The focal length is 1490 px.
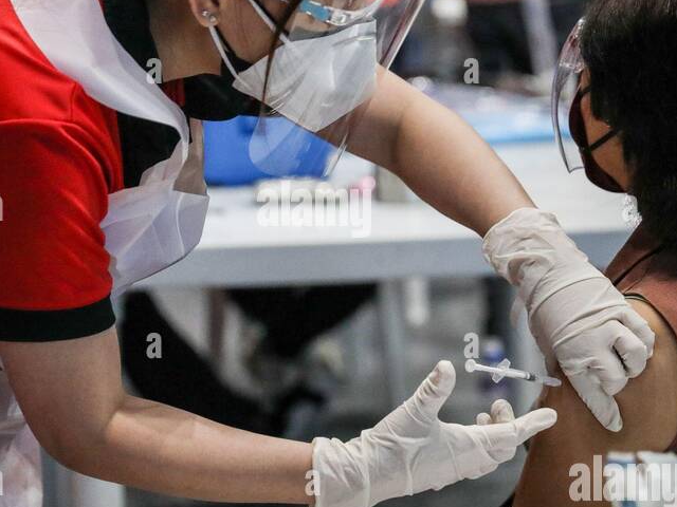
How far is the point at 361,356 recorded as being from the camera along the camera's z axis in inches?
161

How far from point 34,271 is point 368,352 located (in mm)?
3040

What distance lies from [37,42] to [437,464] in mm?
463

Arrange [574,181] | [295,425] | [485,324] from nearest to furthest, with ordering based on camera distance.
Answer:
[574,181]
[295,425]
[485,324]

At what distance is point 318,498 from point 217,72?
1.27 ft

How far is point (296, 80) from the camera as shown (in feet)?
4.23

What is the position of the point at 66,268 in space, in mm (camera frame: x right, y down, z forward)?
(-205, 12, 1121)

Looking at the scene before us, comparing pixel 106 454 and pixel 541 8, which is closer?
pixel 106 454

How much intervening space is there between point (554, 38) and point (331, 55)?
2376 millimetres

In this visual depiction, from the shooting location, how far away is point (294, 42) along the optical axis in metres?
1.25

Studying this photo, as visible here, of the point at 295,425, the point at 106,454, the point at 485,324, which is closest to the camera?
the point at 106,454

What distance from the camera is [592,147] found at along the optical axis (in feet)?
4.62

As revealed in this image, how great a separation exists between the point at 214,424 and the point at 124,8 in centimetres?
35

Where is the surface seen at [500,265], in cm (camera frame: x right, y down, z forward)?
(16, 1, 145)

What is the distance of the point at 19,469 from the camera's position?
143 cm

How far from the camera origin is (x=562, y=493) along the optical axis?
4.26 feet

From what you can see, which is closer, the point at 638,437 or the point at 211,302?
the point at 638,437

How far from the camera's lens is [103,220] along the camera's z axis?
1256 millimetres

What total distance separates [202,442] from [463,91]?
192 centimetres

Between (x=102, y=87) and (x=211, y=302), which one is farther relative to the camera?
(x=211, y=302)

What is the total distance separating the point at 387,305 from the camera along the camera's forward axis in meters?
3.59

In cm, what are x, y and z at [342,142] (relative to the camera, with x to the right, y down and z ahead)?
(0, -11, 142)

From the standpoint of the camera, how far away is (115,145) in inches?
47.9
